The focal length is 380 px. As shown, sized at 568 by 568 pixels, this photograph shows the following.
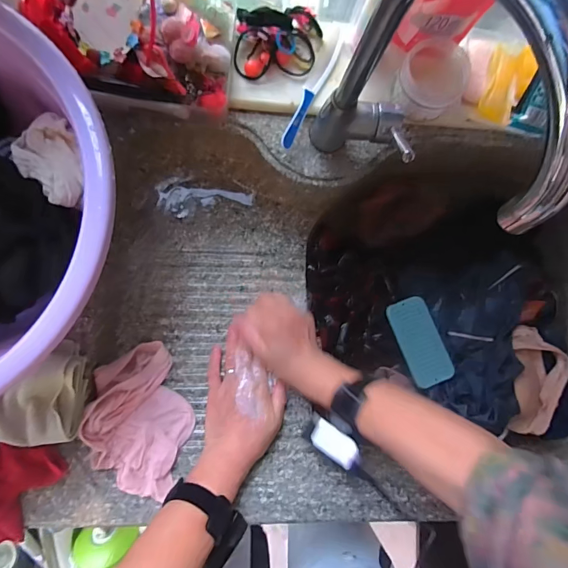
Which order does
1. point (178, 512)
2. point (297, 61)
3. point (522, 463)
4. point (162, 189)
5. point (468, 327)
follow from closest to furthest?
point (522, 463) < point (178, 512) < point (297, 61) < point (162, 189) < point (468, 327)

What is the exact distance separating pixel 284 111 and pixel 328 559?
0.646 metres

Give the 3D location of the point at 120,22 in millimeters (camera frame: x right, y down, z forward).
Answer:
(-178, -285, 394)

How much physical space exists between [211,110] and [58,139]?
0.173m

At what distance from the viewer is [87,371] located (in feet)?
1.566

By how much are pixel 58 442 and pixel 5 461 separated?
5.5cm

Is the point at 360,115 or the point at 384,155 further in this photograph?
the point at 384,155

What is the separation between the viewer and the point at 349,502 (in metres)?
0.503

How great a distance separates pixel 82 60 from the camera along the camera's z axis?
0.382m

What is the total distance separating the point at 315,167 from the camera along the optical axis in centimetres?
49.7

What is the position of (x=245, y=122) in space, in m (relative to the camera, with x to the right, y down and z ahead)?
(-0.052, -0.217, 0.492)

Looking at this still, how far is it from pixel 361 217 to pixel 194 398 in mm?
392

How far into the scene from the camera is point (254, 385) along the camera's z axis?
49.8 cm

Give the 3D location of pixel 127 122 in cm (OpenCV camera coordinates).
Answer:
(-20.2, -20.8, 47.5)

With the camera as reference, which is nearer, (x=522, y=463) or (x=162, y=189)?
(x=522, y=463)

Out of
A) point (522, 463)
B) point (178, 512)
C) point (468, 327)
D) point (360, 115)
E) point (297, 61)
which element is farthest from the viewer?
point (468, 327)

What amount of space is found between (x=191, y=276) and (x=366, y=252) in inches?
11.57

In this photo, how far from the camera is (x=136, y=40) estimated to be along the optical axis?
397 mm

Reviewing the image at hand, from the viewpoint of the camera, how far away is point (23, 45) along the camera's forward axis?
31.8cm

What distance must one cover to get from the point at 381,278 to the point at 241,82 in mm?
373

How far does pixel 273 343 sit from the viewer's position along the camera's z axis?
0.473 metres

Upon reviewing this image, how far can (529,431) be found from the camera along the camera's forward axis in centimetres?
61.6

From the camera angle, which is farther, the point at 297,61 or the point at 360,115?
the point at 297,61
